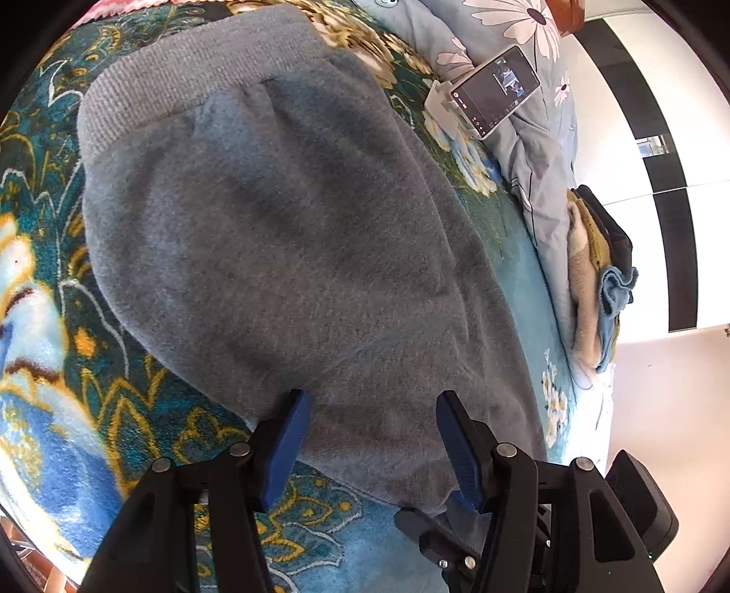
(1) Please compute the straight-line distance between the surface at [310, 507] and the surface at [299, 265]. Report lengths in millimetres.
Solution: 124 mm
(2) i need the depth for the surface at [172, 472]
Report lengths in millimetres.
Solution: 60 mm
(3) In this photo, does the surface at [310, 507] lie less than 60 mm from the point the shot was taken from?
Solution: nope
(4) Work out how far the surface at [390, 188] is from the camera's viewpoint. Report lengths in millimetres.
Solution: 128 mm
